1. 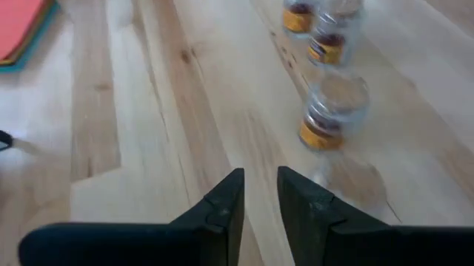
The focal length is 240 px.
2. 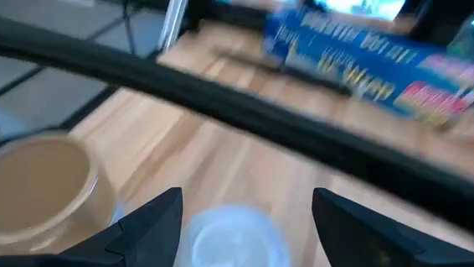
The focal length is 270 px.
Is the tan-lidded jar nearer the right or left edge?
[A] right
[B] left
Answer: B
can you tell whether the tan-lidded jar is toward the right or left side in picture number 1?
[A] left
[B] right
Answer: B
